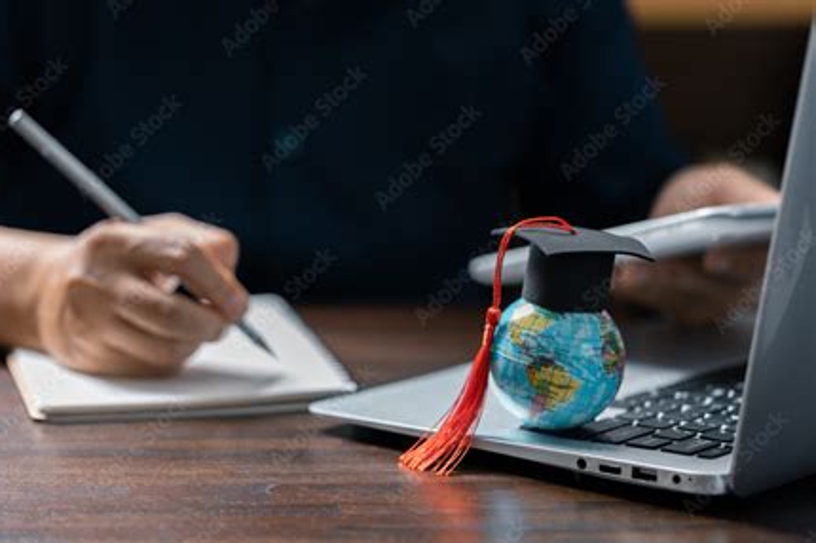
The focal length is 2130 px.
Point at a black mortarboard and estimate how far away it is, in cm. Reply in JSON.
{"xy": [574, 266], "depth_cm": 99.3}
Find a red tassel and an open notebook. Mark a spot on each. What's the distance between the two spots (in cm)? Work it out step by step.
Red tassel: at (477, 380), depth ~ 102.9 cm
Open notebook: at (202, 376), depth ~ 120.1 cm
Difference in the image plane ~ 14.6 cm
Depth difference = 120.1 - 102.9 = 17.2 cm
Total distance = sqrt(difference in the image plane**2 + depth difference**2) = sqrt(14.6**2 + 17.2**2) = 22.6 cm
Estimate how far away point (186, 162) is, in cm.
156.2
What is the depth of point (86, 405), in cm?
112.0
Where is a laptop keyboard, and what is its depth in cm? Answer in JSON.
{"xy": [676, 418], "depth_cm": 105.3}
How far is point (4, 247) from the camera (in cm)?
126.6
